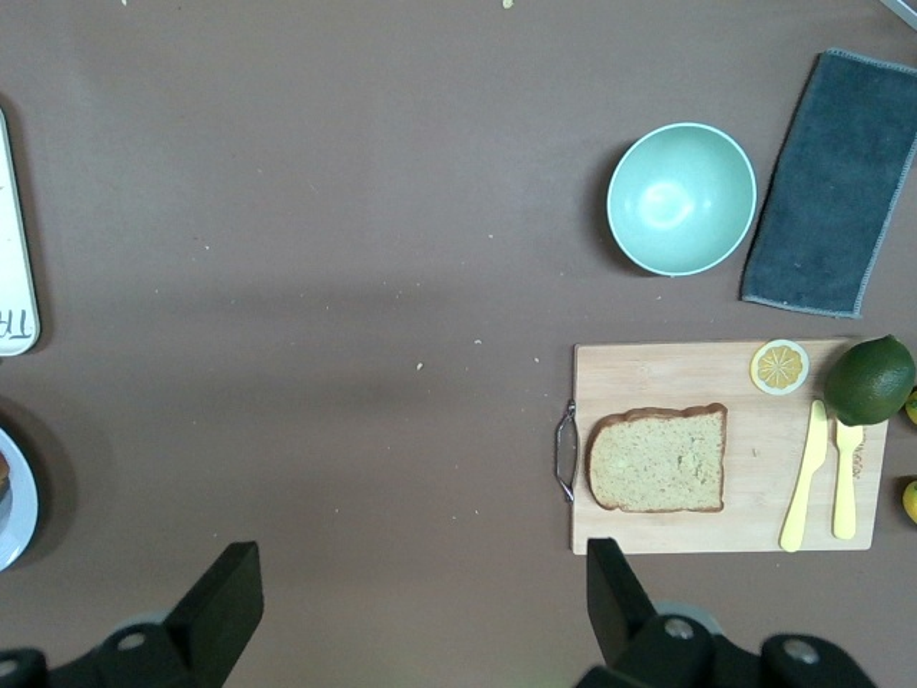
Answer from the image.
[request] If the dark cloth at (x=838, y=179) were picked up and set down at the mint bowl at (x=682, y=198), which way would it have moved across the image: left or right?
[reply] Left.
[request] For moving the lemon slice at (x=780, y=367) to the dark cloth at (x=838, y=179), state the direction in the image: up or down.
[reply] Up.
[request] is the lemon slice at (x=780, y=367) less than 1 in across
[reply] No.
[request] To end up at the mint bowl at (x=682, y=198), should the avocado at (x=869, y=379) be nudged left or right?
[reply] Left.
